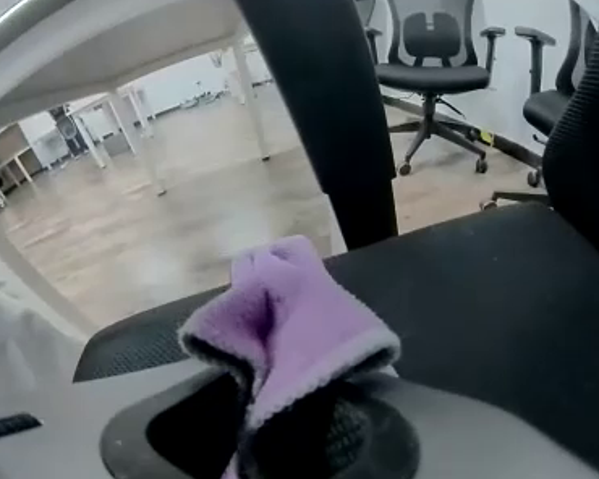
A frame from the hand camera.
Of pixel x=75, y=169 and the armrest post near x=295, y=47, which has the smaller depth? The armrest post near x=295, y=47.
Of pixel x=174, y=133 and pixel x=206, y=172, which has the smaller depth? Pixel x=206, y=172.
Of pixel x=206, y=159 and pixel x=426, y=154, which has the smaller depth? Pixel x=426, y=154.
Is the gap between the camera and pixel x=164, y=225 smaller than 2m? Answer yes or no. Yes.
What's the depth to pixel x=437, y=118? 1.26m.
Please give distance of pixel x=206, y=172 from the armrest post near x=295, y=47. 1.57m.
